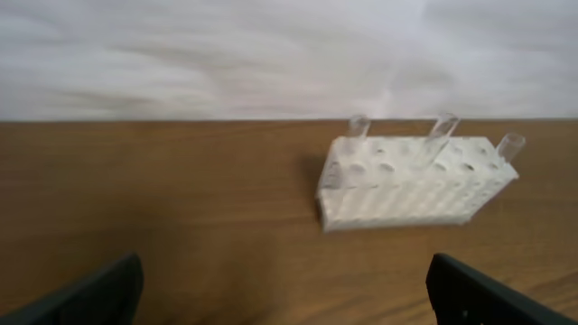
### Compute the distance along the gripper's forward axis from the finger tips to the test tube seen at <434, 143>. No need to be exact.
22 centimetres

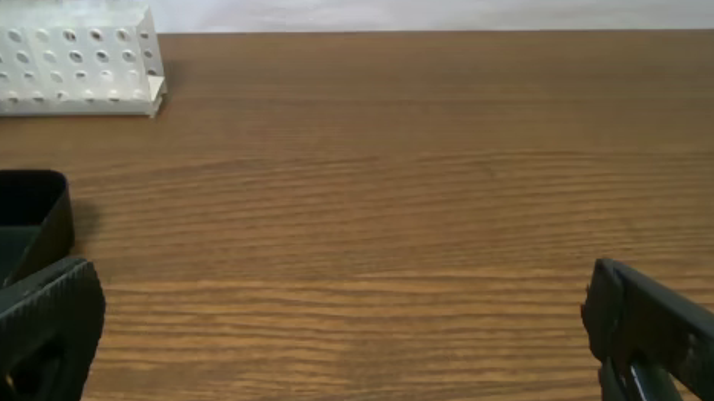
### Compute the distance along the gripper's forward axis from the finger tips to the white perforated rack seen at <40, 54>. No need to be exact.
30 centimetres

